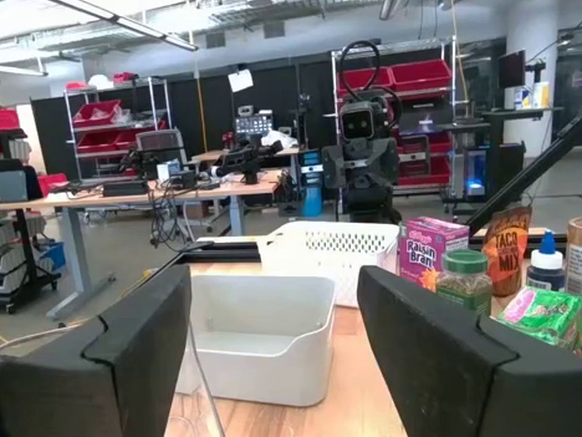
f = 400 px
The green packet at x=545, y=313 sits 26.1 cm from the gripper's fingertips.
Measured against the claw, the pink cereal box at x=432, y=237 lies right.
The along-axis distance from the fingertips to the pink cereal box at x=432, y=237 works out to 35.1 cm.
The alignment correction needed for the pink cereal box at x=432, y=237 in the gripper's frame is 21.9 cm right and 13.3 cm down.
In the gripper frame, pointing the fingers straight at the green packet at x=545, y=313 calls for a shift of 19.8 cm right and 10.0 cm down.
